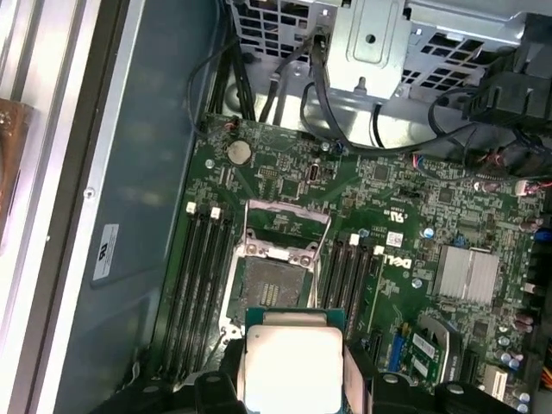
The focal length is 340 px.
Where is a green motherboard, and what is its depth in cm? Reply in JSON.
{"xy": [398, 220], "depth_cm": 29.4}
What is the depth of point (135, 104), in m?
0.17
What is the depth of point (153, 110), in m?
0.20
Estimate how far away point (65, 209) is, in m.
0.14
